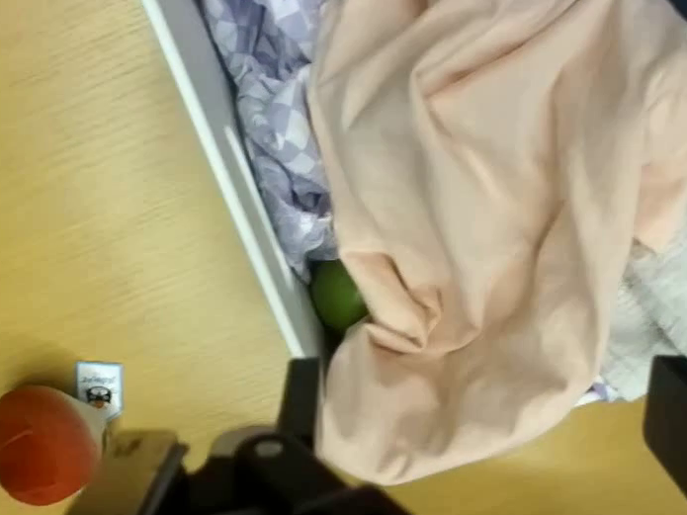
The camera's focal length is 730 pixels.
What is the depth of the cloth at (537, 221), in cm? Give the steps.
Physical size ~ 17.2 cm
Edges: (335, 221), (677, 221)
Size in the image = 677 - 335 = 342 px
Depth = focal length * physical size / size in the image = 730 * 17.2 / 342 = 36.7 cm
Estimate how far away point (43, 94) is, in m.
0.452
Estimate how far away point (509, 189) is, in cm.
36.2
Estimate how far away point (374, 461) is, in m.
0.376
